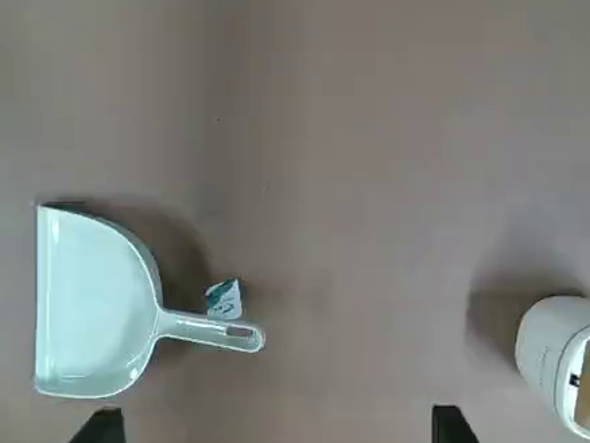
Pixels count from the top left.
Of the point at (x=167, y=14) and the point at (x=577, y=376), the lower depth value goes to the point at (x=577, y=376).
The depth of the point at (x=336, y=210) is 63.6 cm.
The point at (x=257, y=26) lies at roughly 60.8 cm from the camera.
